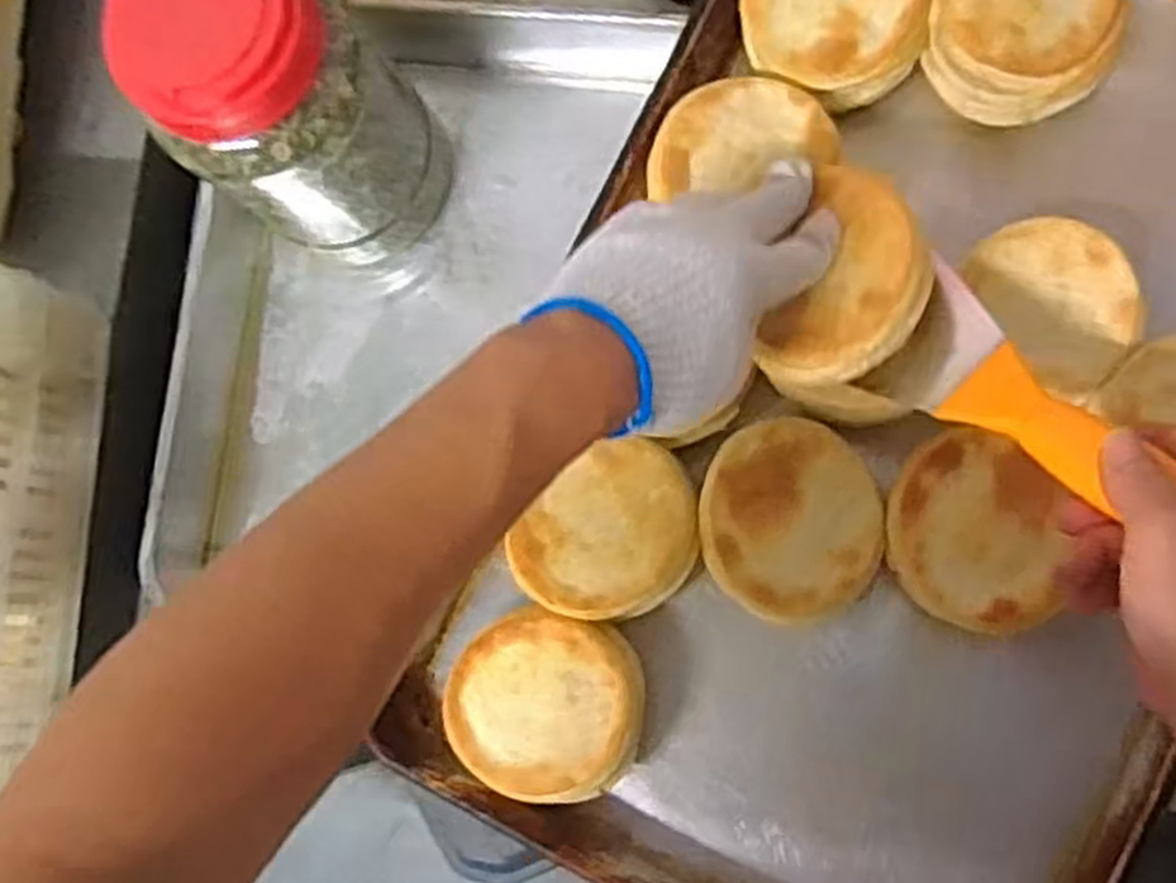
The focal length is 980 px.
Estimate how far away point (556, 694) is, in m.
0.529
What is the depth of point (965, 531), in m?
0.508
